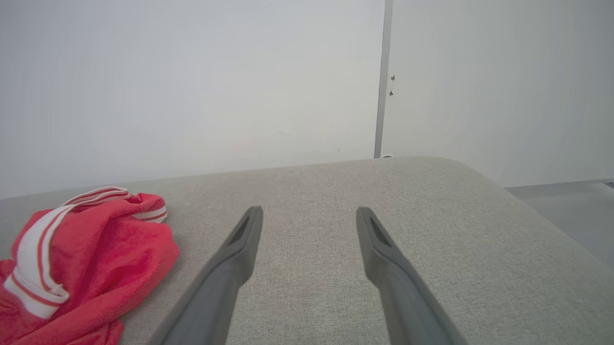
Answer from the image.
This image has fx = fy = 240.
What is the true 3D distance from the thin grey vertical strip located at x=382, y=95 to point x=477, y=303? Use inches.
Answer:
The distance is about 20.6in.
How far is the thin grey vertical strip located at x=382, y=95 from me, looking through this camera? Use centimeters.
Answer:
About 61.8cm from the camera.
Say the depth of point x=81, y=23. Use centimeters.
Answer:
45.5cm, roughly.
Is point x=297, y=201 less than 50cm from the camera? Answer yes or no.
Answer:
yes
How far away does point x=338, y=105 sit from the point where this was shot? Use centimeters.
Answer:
Estimated at 58.1cm.
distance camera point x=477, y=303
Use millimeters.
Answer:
I'd estimate 198mm.
